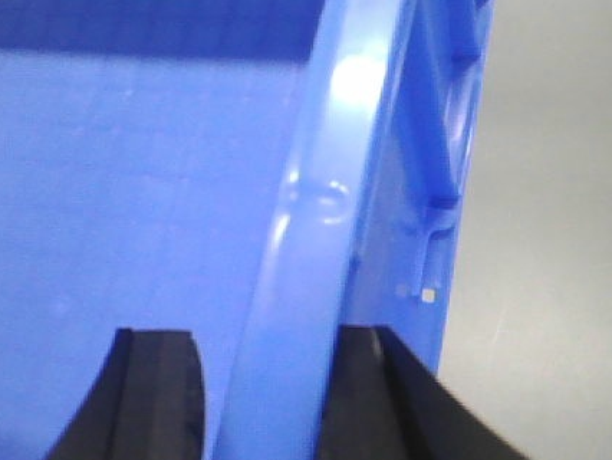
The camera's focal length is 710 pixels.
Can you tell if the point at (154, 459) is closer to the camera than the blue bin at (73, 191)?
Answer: Yep.
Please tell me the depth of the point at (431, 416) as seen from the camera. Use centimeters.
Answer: 9.1 centimeters.
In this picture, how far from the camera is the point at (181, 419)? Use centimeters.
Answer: 9.2 centimeters.
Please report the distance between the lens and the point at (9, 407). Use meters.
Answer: 0.295 meters.
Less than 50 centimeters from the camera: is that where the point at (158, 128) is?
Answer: Yep.
